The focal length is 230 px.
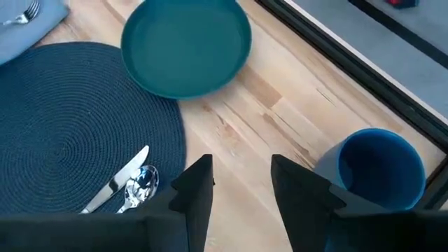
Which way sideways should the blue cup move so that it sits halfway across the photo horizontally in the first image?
left

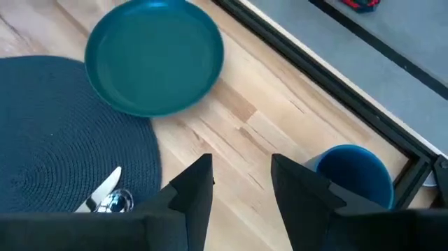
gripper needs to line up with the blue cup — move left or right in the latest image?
right

